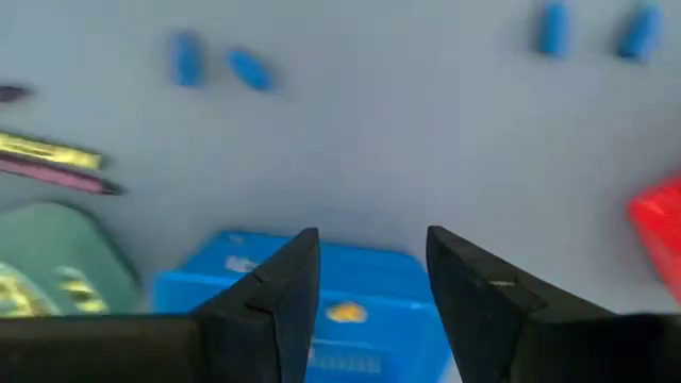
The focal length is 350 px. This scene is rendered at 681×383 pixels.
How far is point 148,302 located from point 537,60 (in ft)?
0.901

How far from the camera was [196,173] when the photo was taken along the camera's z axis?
7.61 inches

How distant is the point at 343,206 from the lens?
0.205 metres

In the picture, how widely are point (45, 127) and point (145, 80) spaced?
0.062 metres

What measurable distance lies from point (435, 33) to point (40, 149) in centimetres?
20.9

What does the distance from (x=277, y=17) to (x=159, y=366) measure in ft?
0.516

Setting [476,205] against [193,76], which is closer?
[193,76]

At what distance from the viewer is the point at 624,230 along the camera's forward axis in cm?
21.6

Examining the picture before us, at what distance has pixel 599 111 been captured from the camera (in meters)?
0.182

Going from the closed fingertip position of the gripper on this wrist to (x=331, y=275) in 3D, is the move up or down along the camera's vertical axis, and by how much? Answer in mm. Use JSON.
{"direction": "down", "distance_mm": 26}

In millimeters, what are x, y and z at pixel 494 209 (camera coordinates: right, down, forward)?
(92, 12, 207)

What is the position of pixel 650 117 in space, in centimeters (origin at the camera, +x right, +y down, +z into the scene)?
(16.6, -3.8, 18.4)

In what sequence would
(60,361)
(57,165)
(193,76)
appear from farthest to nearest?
(57,165) → (193,76) → (60,361)

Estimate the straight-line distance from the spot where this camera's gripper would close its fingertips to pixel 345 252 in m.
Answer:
0.103

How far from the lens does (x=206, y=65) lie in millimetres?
168

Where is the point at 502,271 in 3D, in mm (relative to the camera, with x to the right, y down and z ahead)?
(35, 18, 75)

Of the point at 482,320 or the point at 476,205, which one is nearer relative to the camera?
the point at 482,320

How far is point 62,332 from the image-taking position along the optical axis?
0.035 meters

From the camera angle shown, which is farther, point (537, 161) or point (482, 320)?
point (537, 161)

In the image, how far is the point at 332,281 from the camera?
6.97 inches

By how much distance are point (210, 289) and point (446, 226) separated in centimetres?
13.7

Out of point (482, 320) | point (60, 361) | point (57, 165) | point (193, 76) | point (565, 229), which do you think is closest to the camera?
point (60, 361)

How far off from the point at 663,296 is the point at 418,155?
21.1cm

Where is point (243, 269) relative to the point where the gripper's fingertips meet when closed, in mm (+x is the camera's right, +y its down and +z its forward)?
(-59, 22, 66)

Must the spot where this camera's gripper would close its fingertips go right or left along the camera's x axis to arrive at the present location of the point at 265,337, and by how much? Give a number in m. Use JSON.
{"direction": "left", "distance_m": 0.022}

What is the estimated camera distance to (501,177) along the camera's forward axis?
0.650ft

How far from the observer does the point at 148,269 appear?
0.222 m
